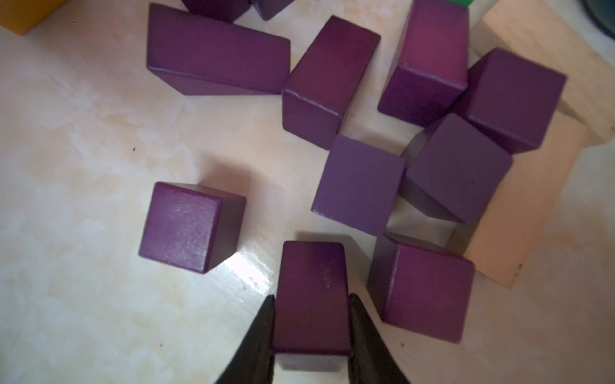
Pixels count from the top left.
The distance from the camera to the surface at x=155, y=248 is 0.086 m.
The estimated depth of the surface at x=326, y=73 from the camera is 0.099 m.
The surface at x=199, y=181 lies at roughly 0.117 m from the camera.
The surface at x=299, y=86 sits 0.094 m from the camera.
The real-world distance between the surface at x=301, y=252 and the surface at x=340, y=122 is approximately 0.057 m.
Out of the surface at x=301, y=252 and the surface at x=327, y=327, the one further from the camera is the surface at x=301, y=252.
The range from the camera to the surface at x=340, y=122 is 0.094 m.
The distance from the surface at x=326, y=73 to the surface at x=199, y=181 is 0.084 m.
